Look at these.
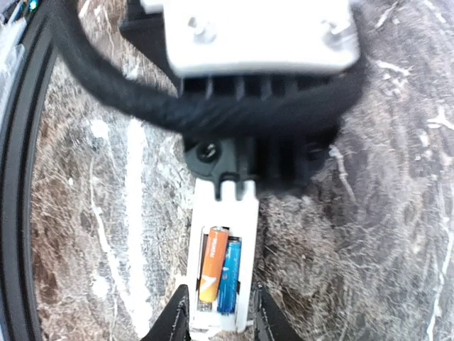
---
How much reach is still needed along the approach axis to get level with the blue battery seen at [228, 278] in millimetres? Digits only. 24
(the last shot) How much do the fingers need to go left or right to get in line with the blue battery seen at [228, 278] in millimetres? 4 right
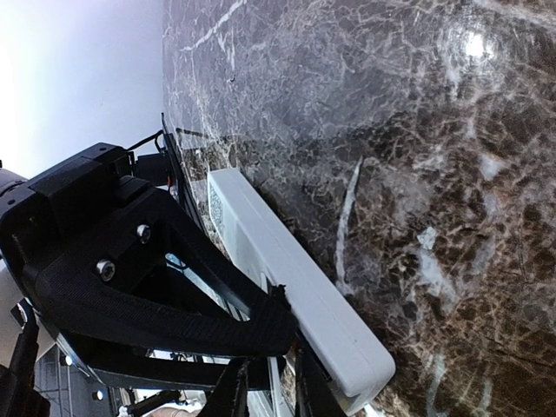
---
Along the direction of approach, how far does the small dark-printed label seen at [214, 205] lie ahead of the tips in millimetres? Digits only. 95
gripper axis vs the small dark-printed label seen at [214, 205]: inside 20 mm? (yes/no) no
